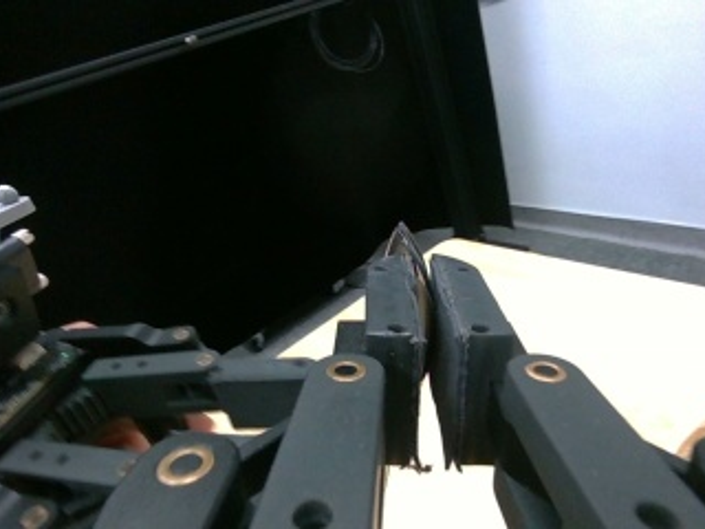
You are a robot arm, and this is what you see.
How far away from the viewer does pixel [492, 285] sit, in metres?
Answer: It's about 0.604 m away.
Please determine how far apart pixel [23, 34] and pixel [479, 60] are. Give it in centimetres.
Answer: It comes to 125.0 cm.
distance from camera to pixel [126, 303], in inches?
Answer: Maybe 58.0 in.
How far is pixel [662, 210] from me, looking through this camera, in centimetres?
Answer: 150.6 cm, roughly.
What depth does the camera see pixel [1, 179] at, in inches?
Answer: Estimated at 49.0 in.
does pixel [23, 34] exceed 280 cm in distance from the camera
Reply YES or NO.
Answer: NO
